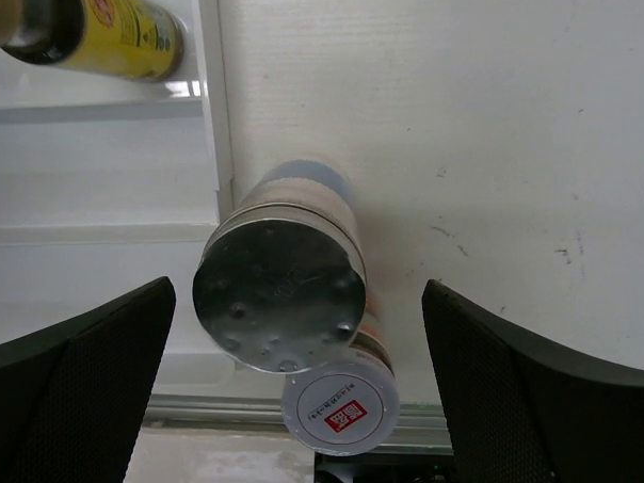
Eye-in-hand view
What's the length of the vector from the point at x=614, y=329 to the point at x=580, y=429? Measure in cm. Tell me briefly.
Looks like 29.7 centimeters.
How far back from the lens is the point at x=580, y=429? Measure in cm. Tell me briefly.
I'd estimate 6.1 centimeters.
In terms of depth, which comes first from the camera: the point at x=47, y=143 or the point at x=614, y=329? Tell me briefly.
The point at x=47, y=143, I think.
